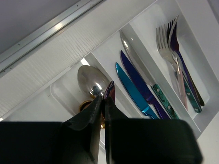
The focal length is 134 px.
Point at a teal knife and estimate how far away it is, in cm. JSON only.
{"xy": [133, 90], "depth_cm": 24.5}
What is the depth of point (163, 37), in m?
0.255
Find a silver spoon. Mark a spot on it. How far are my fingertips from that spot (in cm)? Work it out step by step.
Where the fingertips would meet: at (103, 99), depth ~ 14.9 cm
Silver spoon: at (89, 79), depth ~ 21.8 cm
Ahead = object depth - fingertip depth = 21.8 - 14.9 = 6.9 cm
Right of the fingertips ~ -2.4 cm
Down from the fingertips ~ -2.5 cm
Total distance = sqrt(ahead**2 + right**2 + down**2) = sqrt(6.9**2 + (-2.4)**2 + (-2.5)**2) = 7.7 cm
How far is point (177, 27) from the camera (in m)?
0.264
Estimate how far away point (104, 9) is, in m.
0.228
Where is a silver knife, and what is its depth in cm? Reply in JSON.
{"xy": [131, 54], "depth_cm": 24.1}
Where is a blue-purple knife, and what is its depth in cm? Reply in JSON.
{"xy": [137, 76], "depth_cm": 24.7}
